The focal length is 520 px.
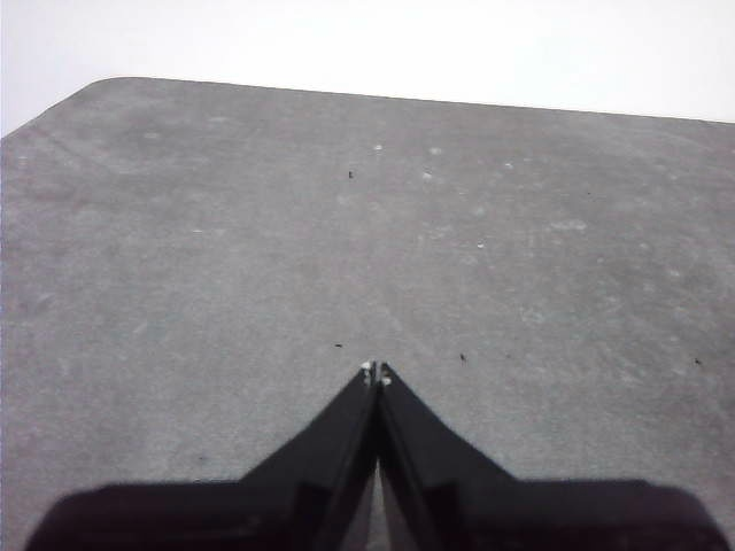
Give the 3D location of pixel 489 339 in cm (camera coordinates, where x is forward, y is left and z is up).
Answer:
(32.1, -7.0, -3.9)

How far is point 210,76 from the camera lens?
2.321ft

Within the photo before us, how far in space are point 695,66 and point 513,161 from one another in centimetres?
35.5

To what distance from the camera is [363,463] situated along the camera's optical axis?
10.6 centimetres

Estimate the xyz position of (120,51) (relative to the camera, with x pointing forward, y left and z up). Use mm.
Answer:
(685, 335, 295)

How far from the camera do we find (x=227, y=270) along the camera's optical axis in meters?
0.36

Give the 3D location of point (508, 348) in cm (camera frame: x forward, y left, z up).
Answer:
(31.5, -8.0, -4.4)

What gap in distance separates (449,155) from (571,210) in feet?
0.49

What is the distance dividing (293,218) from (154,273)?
0.12m

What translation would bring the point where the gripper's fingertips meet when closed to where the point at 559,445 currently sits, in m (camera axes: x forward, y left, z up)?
(0.127, -0.091, -0.057)

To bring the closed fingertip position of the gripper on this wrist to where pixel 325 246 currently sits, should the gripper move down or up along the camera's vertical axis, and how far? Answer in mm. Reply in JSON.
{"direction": "up", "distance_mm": 50}

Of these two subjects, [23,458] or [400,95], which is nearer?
[23,458]

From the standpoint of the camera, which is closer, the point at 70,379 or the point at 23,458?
the point at 23,458

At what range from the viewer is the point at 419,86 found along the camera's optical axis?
724mm

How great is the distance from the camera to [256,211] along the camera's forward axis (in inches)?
16.90

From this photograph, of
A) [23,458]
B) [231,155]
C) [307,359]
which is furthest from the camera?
[231,155]

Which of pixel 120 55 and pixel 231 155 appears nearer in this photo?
pixel 231 155

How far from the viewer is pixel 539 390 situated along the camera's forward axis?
0.29 meters

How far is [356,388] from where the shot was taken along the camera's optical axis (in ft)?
0.37

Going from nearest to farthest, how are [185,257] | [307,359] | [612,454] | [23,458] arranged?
[23,458], [612,454], [307,359], [185,257]

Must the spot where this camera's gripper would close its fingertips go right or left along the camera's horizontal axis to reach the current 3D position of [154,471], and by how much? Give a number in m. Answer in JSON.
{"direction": "left", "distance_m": 0.097}

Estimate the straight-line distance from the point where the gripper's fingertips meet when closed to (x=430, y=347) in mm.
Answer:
181

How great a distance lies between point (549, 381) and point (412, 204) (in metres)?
0.22

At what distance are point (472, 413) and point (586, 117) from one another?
1.941 ft

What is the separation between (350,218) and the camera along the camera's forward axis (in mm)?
434

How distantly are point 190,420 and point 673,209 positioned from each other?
0.47m

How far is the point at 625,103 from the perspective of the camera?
742mm
